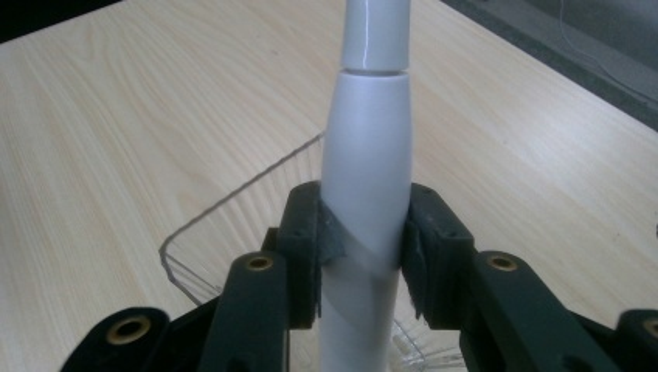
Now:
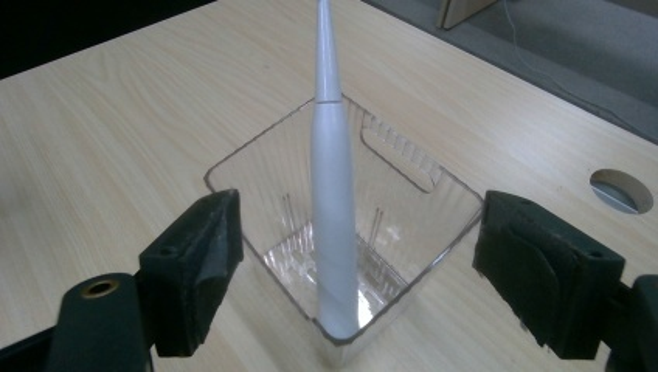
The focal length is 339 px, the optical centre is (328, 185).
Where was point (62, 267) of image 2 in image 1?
[22, 294]
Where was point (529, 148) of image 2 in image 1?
[582, 178]
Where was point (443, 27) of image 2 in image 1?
out of view
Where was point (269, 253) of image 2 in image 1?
hidden
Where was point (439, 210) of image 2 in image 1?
hidden
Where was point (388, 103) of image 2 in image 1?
[414, 108]
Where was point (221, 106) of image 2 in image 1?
[218, 100]
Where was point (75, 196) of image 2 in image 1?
[44, 204]
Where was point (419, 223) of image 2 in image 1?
hidden
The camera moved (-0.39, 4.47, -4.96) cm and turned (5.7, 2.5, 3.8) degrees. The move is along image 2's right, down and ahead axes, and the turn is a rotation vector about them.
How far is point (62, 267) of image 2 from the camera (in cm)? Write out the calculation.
Match in image 1: (22, 294)
Lens distortion: small
Without the rotation = (22, 294) rotated by (-5.7, -2.5, -3.8) degrees = (-10, 361)
Parallax in y = 361 - 267 = 94 px
Pixels from centre = 361 - 185 = 176 px
Depth = (focal length * move down - pixels from centre * move ahead) / parallax = (339 * 4.47 - 176 * (-4.96)) / 94 = (1515.33 - (-872.96)) / 94 = 2388.29 / 94 = 25.4 cm
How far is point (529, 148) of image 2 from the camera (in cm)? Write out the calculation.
Match in image 1: (582, 178)
Lens distortion: small
Without the rotation = (582, 178) rotated by (-5.7, -2.5, -3.8) degrees = (560, 196)
Parallax in y = 196 - 148 = 48 px
Pixels from centre = 196 - 185 = 11 px
Depth = (focal length * move down - pixels from centre * move ahead) / parallax = (339 * 4.47 - 11 * (-4.96)) / 48 = (1515.33 - (-54.56)) / 48 = 1569.89 / 48 = 32.7 cm
